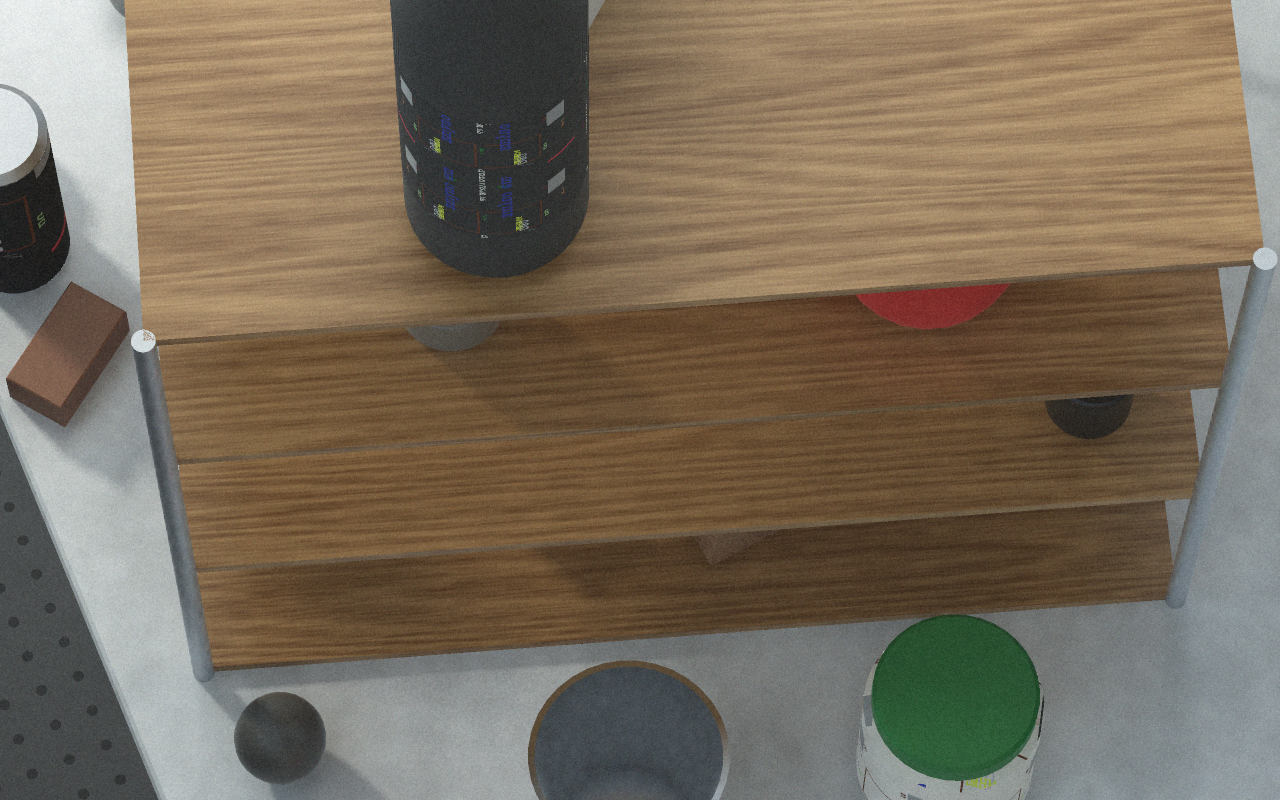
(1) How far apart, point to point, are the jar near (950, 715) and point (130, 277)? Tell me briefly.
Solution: Estimated: 1.6 ft.
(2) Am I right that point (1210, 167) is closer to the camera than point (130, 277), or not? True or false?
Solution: True
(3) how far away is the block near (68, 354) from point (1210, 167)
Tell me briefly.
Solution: About 2.1 ft, straight-line.
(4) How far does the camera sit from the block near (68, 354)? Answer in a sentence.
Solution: It's roughly 9.3 ft from the lens.
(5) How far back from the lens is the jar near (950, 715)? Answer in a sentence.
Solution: The depth is 8.8 ft.
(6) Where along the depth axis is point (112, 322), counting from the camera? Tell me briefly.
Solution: 9.3 ft, roughly.
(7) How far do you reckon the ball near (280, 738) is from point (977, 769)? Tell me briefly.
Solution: About 1.1 ft apart.
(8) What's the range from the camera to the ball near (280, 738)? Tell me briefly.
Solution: Close to 9.0 ft.
